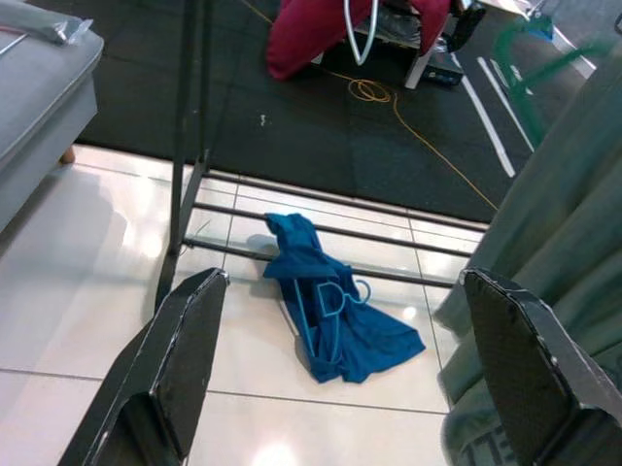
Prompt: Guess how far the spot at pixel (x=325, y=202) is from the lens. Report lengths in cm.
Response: around 123.3 centimetres

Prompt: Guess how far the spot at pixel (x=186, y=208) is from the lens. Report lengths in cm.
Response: around 90.1 centimetres

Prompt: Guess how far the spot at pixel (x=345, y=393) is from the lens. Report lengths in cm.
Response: around 86.9 centimetres

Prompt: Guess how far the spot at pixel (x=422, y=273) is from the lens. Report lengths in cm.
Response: around 114.9 centimetres

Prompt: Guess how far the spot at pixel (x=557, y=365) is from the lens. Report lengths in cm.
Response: around 7.1 centimetres

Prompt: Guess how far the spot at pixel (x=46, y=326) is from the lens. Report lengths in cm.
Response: around 78.9 centimetres

